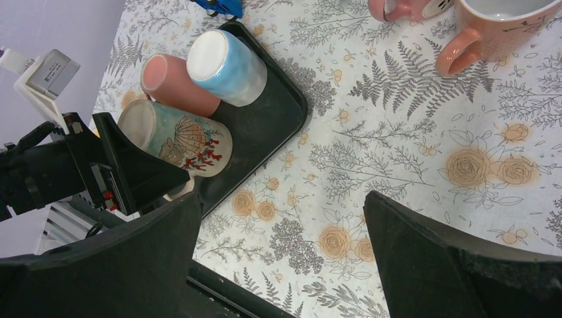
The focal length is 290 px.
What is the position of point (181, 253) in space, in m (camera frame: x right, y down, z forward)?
(-0.043, 0.038, 0.120)

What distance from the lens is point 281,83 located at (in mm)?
426

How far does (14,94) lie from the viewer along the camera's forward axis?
56.9 cm

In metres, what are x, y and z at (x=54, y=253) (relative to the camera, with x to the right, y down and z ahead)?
(-0.058, 0.023, 0.071)

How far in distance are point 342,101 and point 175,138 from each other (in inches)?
8.68

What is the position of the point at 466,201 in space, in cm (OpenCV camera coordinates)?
(19.3, 4.2, 30.1)

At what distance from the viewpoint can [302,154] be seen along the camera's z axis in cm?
39.5

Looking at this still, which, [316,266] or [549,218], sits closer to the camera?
[549,218]

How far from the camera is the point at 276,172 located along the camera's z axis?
41.0 cm

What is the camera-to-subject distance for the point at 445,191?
0.311 m

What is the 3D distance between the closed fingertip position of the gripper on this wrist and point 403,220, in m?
0.065

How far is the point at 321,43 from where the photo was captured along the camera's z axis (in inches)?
16.05

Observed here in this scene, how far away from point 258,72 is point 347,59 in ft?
0.417

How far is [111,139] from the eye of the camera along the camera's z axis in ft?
0.849

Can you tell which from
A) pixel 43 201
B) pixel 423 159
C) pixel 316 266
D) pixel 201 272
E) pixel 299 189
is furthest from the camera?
pixel 201 272

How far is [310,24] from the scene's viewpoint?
420 millimetres

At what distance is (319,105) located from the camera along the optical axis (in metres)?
0.395

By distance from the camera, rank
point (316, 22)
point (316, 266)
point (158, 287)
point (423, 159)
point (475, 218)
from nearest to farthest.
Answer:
point (158, 287) → point (475, 218) → point (423, 159) → point (316, 266) → point (316, 22)

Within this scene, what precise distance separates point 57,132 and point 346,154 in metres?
0.315

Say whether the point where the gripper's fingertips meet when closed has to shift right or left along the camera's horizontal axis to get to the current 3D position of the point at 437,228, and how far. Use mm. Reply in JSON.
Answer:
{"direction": "right", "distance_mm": 50}

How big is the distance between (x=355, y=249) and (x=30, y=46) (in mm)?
725

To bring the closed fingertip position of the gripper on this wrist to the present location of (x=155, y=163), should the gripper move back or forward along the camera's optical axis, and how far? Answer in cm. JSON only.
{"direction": "forward", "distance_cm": 15.7}

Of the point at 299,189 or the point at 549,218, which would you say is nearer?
the point at 549,218

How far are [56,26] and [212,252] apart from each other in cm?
59.0

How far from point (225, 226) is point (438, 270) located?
387 millimetres

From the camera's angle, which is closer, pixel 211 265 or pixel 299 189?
pixel 299 189

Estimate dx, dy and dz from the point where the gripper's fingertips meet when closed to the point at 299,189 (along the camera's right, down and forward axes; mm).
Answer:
(22, 19, 241)
